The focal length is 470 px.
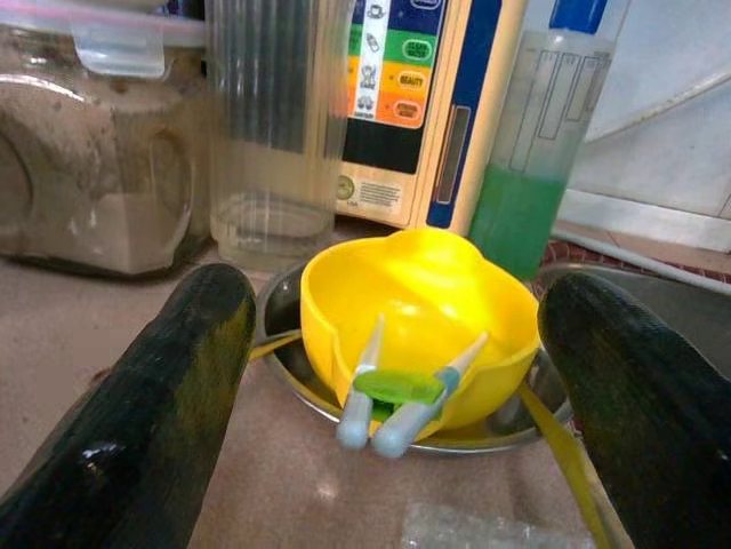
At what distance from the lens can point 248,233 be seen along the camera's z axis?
307 millimetres

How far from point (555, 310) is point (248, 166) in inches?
9.28

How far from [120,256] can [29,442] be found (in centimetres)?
11.1

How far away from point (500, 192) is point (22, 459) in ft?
0.986

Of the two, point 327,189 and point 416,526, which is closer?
point 416,526

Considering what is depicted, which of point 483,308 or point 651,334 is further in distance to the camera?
point 483,308

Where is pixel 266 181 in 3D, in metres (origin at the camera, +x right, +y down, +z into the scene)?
(-0.063, -0.060, 0.297)

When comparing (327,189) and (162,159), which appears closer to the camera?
(162,159)

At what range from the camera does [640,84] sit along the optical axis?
0.437 meters

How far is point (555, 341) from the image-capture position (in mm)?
96

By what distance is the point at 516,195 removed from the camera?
1.055ft

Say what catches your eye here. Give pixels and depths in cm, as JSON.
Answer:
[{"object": "pale-handled utensil", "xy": [408, 427], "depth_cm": 10.2}]

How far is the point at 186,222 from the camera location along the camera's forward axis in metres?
0.281

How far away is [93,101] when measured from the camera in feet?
0.721

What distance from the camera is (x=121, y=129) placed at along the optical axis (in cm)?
22.7

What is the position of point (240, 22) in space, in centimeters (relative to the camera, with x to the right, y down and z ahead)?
(-6.7, -13.6, 24.7)

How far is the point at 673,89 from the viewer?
43.4 centimetres

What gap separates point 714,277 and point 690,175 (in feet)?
0.359
